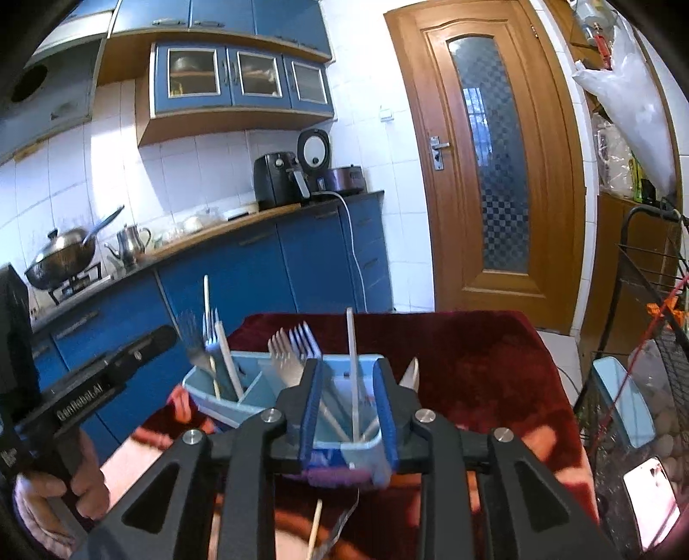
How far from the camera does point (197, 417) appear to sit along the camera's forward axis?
326 mm

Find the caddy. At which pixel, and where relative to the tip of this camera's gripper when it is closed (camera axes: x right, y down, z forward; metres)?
[215, 400], offset (-0.108, 0.047, 0.058)

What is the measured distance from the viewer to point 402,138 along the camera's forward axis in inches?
47.93

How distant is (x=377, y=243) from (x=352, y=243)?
0.787 ft

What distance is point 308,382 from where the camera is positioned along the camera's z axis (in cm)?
10.2

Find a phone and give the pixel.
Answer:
(653, 495)

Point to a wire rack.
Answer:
(646, 302)

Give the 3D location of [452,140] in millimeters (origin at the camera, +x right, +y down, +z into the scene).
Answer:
(531, -782, 1056)

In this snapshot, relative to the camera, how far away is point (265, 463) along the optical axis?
0.200ft

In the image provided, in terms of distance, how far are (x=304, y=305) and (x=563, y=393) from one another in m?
0.974

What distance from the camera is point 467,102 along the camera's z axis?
0.914m

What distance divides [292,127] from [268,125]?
0.214m

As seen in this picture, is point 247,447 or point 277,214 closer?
point 247,447

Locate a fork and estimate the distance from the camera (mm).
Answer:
(344, 524), 164 mm

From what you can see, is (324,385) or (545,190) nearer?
(324,385)

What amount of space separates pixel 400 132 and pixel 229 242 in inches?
42.36

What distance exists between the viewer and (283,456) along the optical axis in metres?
0.066

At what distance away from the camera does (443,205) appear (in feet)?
4.094

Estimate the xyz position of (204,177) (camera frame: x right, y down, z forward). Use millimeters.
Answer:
(-713, -614, 1097)

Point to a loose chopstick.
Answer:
[315,527]

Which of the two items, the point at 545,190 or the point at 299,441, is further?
the point at 545,190

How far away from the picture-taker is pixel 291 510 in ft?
0.593
